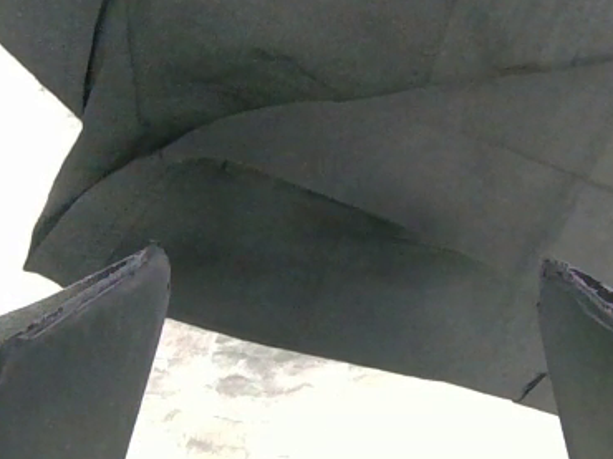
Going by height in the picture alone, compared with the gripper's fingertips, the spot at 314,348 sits lower.
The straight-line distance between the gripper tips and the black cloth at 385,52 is 0.106 meters.
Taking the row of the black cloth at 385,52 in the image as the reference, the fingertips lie below it.
